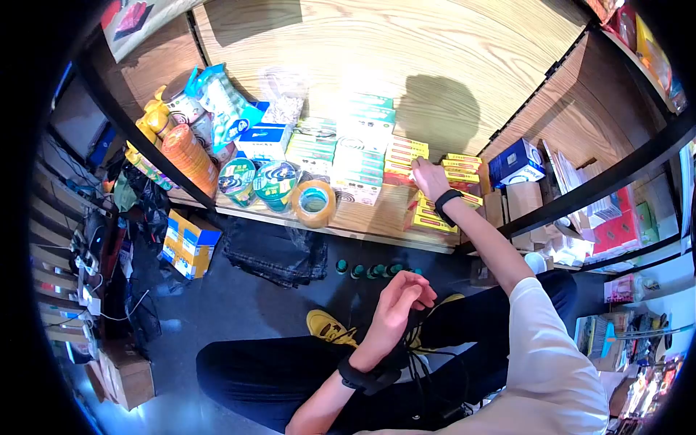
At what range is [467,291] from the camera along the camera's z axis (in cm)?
74.8

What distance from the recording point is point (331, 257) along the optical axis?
0.776 metres

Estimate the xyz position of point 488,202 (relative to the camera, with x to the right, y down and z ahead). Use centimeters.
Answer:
(36.8, -7.7, 62.6)

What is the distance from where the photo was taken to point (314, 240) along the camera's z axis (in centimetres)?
75.2

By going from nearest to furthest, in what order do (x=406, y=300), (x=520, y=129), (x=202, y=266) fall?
(x=406, y=300), (x=520, y=129), (x=202, y=266)

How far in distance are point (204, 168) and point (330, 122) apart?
44.8cm

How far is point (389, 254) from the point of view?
796mm

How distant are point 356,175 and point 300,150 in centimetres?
18.2

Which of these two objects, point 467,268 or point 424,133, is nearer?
point 424,133

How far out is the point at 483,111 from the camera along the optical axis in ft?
1.633

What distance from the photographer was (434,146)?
710 mm

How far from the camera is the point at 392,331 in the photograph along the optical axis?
0.888 feet

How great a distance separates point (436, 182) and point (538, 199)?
36.7 centimetres

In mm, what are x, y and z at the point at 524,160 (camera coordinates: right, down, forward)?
(461, -201, 532)

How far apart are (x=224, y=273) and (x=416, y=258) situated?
2.393 feet

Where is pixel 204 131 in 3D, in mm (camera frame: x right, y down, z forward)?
(-553, -318, 538)

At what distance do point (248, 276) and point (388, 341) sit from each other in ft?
2.115

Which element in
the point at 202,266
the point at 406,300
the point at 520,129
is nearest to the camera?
the point at 406,300

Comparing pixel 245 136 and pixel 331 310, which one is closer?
pixel 245 136

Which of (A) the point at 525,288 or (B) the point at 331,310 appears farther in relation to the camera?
(B) the point at 331,310

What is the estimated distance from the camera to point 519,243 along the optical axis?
1.877 feet

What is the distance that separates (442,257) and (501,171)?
36.9 centimetres

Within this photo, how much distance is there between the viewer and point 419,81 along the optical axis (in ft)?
1.485
